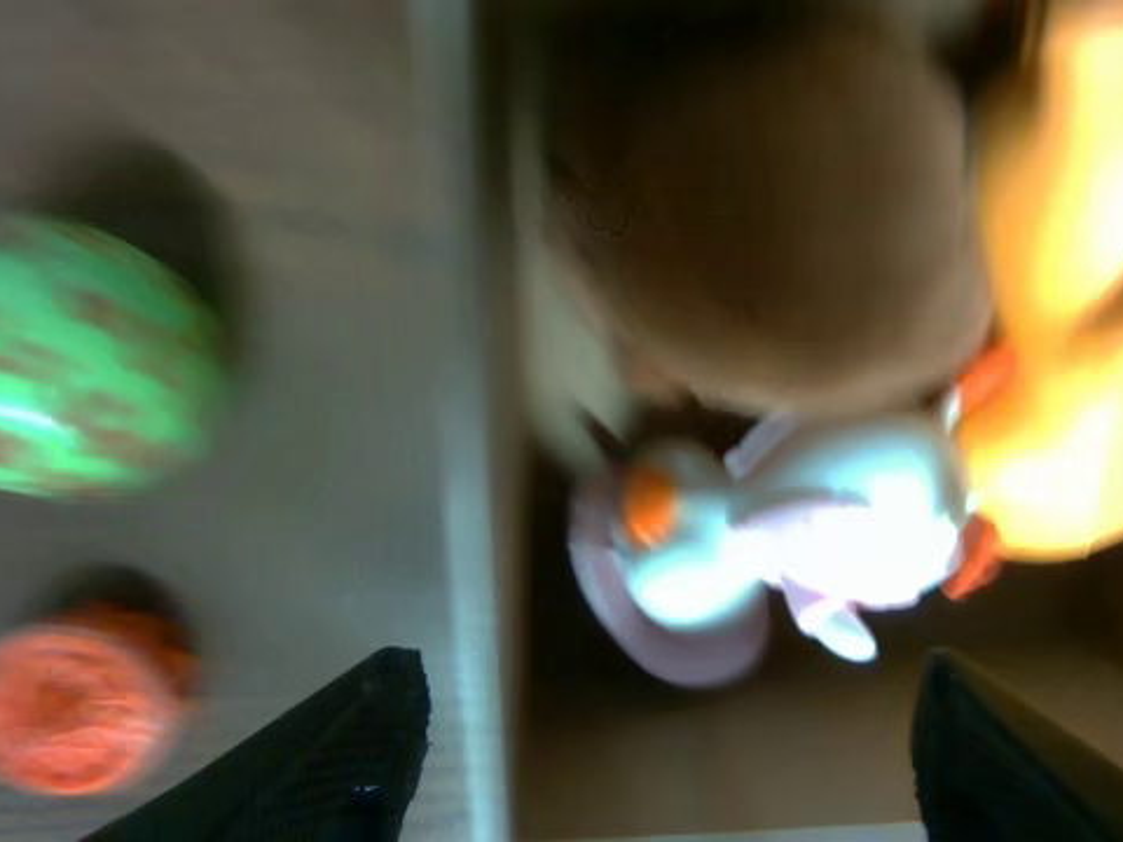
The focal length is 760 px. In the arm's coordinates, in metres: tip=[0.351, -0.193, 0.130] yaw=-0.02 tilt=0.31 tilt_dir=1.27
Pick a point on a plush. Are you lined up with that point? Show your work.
Plush: pixel (1114, 129)
Going straight down, the gripper lands at: (615, 495)
Offset right in the picture ~ 0.097 m
Offset up in the picture ~ 0.084 m
Picture right, in the arm's axes = (cos(yaw), sin(yaw)) = (cos(-0.02), sin(-0.02)) = (1.000, -0.020)
Picture up, in the arm's axes = (-sin(yaw), cos(yaw)) = (0.020, 1.000)
Move = offset right * picture right + offset up * picture up = 0.097 * (1.000, -0.020) + 0.084 * (0.020, 1.000) = (0.099, 0.082) m
Goal = tip + move = (0.351, -0.193) + (0.099, 0.082) = (0.450, -0.111) m
Distance to move = sqrt(0.099**2 + 0.082**2) = 0.129 m
Lined up (within 0.02 m)? 0.129 >= 0.02, so no
